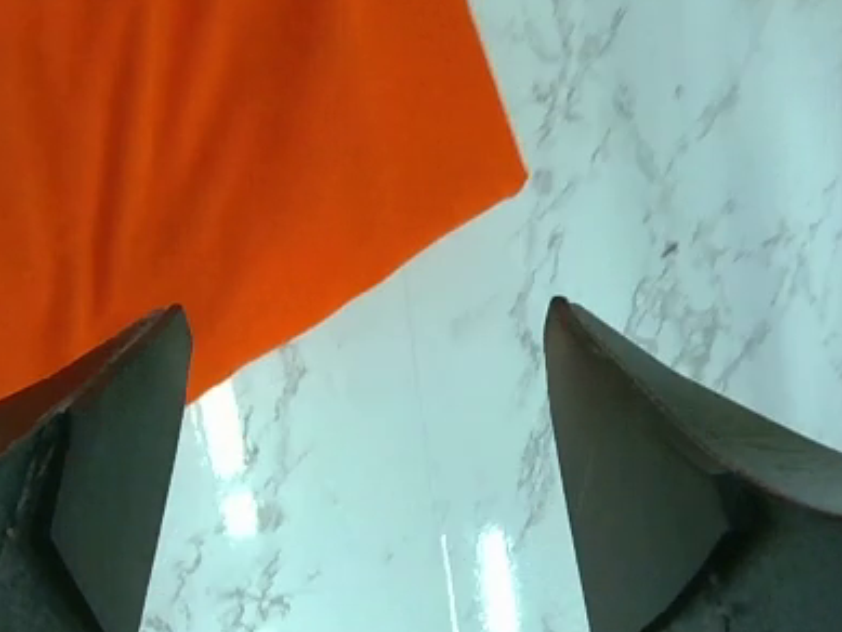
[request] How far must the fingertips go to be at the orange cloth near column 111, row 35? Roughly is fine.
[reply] 17 centimetres
